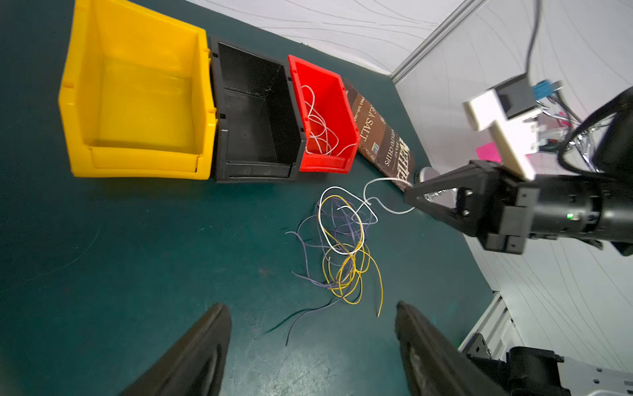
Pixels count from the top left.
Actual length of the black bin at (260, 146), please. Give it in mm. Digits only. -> 179
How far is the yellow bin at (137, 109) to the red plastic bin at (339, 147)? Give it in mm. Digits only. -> 315
